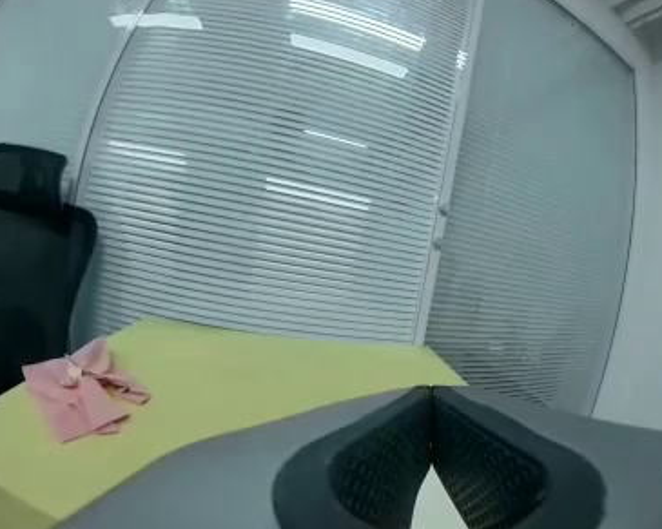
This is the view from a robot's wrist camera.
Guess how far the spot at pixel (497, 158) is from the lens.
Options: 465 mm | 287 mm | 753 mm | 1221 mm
753 mm
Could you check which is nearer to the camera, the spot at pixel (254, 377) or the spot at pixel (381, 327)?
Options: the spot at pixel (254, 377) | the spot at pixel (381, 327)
the spot at pixel (254, 377)
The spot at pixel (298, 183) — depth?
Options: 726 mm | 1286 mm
726 mm
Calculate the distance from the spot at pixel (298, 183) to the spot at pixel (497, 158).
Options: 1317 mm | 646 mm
646 mm
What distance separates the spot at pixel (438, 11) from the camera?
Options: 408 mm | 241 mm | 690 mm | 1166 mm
690 mm
